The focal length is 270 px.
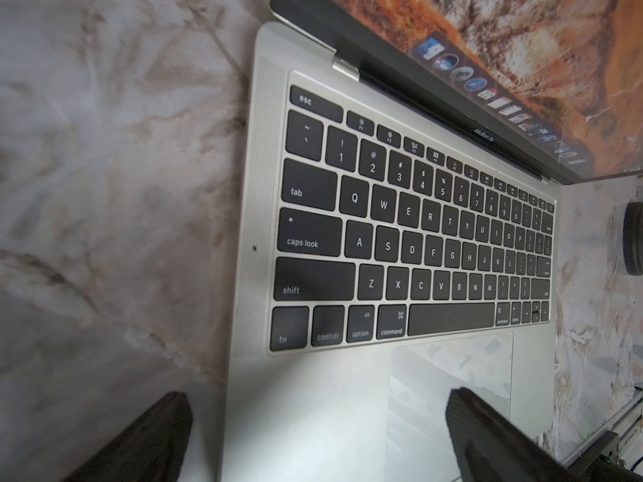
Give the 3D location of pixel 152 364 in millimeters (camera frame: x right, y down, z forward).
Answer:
(-55, 38, 86)

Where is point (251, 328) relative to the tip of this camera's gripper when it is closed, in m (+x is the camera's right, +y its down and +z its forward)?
(-0.025, -0.023, 0.006)

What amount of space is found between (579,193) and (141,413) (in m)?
0.43

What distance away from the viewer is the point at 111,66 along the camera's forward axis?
0.08m

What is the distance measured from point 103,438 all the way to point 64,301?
0.132ft

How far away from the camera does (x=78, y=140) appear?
0.08 m

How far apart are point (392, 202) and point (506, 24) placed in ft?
0.26

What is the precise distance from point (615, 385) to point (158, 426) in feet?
1.99

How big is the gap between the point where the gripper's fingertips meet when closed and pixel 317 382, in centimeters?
2.2

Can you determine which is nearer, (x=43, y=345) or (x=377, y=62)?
(x=43, y=345)

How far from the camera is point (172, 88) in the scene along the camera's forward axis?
0.09 meters

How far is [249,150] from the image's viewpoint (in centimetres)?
9.9

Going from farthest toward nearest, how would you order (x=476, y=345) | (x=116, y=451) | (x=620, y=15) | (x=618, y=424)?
(x=618, y=424), (x=476, y=345), (x=620, y=15), (x=116, y=451)

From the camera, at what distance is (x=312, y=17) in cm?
10.4

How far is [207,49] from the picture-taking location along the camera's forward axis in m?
0.10

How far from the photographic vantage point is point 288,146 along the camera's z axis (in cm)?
10.8

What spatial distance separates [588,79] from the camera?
0.14 m

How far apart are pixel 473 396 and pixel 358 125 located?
109mm

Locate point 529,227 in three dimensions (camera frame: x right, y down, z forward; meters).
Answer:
(0.170, -0.010, 0.225)

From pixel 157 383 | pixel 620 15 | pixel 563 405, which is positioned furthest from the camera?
pixel 563 405

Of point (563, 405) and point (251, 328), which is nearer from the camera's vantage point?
point (251, 328)

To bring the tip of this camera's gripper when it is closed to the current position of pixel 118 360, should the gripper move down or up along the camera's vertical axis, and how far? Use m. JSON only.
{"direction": "up", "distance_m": 0.019}

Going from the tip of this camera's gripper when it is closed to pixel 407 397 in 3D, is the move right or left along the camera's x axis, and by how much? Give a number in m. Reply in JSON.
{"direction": "right", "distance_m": 0.047}

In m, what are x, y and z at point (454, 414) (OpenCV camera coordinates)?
(0.044, 0.054, 0.089)

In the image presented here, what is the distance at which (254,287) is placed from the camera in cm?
10.0

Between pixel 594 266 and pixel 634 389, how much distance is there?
333 mm

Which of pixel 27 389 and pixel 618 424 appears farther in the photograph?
pixel 618 424
